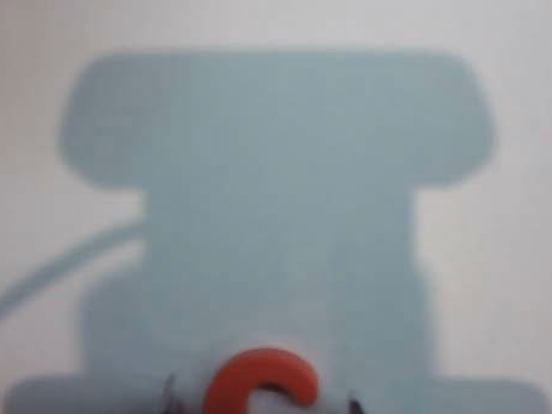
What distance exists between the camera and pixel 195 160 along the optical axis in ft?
0.359

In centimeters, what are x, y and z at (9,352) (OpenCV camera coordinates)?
(-5.2, 2.8, 11.3)

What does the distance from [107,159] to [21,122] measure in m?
0.019

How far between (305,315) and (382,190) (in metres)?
0.029

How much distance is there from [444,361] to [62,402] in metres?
0.074

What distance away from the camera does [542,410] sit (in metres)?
0.104

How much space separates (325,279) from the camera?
0.353 feet

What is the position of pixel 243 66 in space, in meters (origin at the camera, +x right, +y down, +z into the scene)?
(-0.006, -0.028, 0.109)

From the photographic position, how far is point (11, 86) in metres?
0.113

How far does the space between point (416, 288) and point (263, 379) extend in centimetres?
3.4

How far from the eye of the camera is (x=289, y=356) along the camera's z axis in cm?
10.4

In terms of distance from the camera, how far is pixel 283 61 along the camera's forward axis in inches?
4.25

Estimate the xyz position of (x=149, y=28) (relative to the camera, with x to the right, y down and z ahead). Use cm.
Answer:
(-2.5, -3.5, 11.0)

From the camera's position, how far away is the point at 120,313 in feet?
0.364

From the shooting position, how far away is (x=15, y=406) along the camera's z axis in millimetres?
112

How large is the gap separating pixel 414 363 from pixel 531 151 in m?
0.047

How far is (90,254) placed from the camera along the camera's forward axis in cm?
11.1
